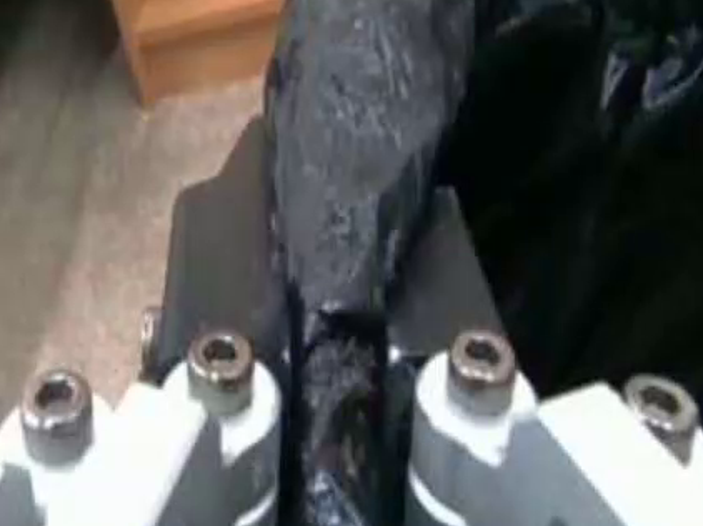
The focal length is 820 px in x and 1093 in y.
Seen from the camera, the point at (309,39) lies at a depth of 12 cm.
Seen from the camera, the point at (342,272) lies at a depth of 11 cm.
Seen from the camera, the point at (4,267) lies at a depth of 69 cm.
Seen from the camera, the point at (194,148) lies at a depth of 74 cm.
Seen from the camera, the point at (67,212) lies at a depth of 72 cm.
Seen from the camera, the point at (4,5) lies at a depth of 100 cm.
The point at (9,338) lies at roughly 63 cm from the camera.
